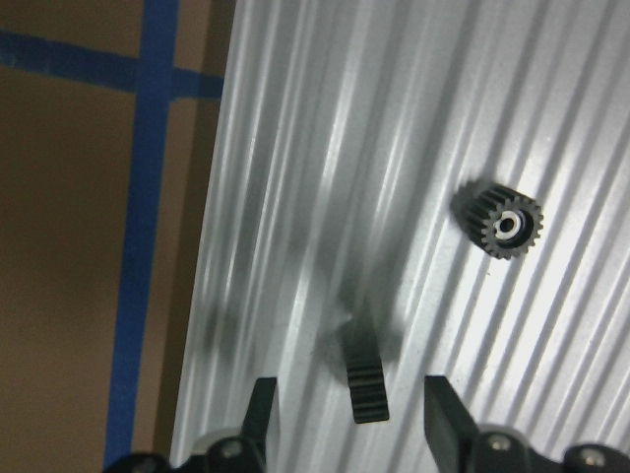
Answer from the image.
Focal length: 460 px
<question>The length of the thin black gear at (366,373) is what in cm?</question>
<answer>1.8</answer>
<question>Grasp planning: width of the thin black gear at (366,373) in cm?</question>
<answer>1.1</answer>
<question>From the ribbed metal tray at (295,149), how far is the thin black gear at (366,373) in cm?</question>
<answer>7.8</answer>
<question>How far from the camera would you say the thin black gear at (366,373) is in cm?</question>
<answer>15.3</answer>
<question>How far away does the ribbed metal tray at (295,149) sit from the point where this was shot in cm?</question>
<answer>14.2</answer>
